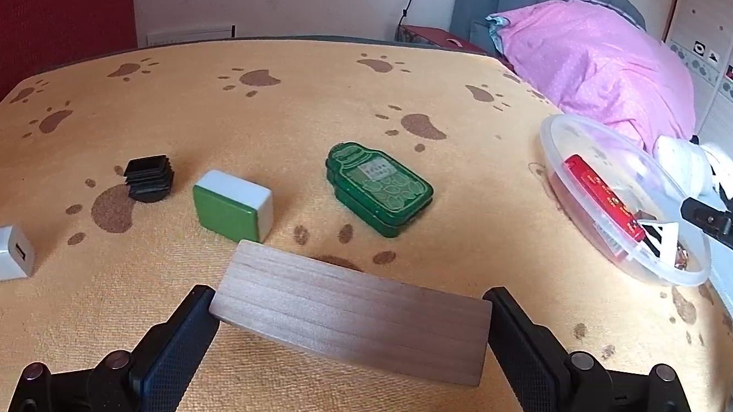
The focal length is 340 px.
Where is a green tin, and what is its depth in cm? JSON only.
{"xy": [379, 188], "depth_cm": 19.3}
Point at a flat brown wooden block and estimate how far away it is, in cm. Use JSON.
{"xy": [351, 318], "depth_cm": 10.0}
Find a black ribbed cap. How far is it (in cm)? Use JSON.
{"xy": [150, 178], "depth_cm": 17.4}
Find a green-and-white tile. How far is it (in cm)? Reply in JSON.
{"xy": [233, 206], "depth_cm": 15.7}
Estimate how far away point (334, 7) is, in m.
1.407
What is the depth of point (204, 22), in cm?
127.2
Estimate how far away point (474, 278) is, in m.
0.178
